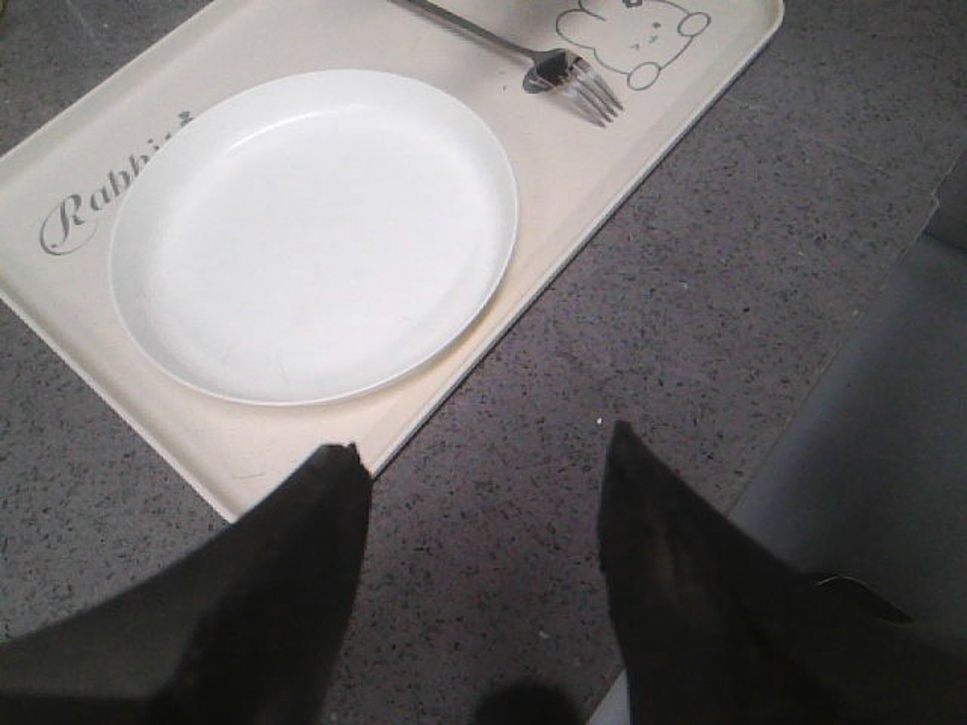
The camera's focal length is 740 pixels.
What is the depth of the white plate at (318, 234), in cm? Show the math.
True size ≈ 18.2 cm
Opposite edges: (114, 237), (514, 237)
Size in the image = 514 - 114 = 400 px
Depth = focal length * true size / size in the image = 740 * 18.2 / 400 = 33.7 cm
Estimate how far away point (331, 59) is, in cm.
41.3
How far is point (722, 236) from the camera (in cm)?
33.5
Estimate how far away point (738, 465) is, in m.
0.283
